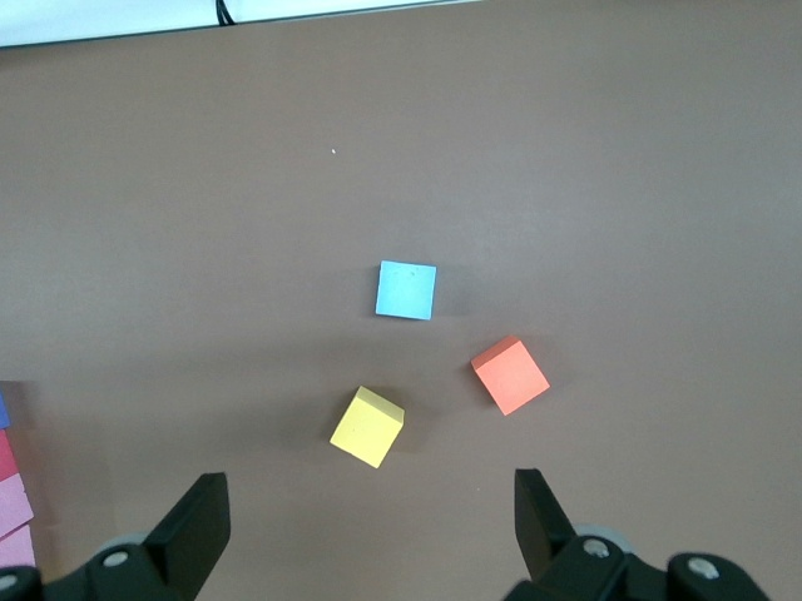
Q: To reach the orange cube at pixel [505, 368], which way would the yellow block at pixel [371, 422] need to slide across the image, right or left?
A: Right.
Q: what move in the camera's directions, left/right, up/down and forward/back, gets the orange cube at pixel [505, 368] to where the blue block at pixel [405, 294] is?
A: 11.2 cm to the left, 8.3 cm up, 0.9 cm back.
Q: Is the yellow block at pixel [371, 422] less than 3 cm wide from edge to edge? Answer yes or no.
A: No.
